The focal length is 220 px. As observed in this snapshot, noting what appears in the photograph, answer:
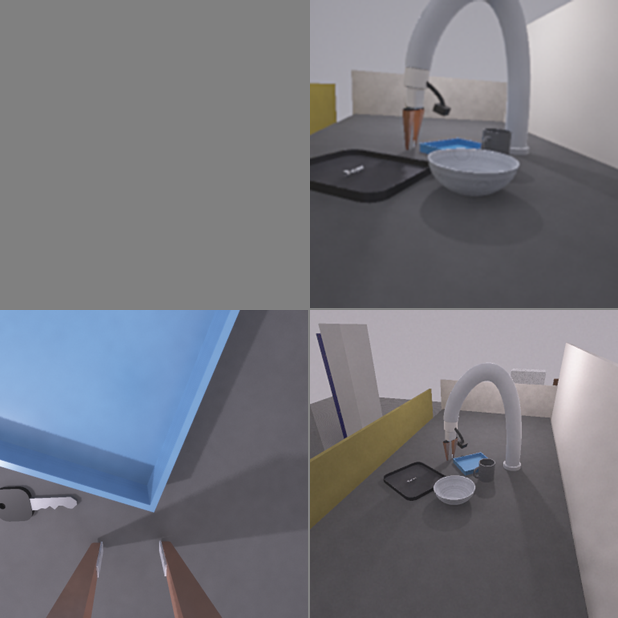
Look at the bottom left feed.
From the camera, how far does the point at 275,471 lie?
129 millimetres

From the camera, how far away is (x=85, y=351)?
0.315ft

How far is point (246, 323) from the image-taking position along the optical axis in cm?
10.3

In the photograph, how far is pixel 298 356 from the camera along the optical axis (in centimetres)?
11.0

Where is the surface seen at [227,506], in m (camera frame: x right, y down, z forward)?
(0.041, 0.024, 0.133)

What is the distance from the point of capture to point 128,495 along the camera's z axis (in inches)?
3.98

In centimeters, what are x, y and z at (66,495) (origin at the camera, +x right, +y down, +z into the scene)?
(-5.0, 1.8, 12.1)

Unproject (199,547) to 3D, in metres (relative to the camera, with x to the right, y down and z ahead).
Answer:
(0.027, 0.052, 0.141)

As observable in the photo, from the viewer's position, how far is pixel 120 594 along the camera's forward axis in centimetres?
14.9

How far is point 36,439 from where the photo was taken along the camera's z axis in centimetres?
10.6

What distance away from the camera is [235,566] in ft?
0.488

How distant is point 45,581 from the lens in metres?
0.140
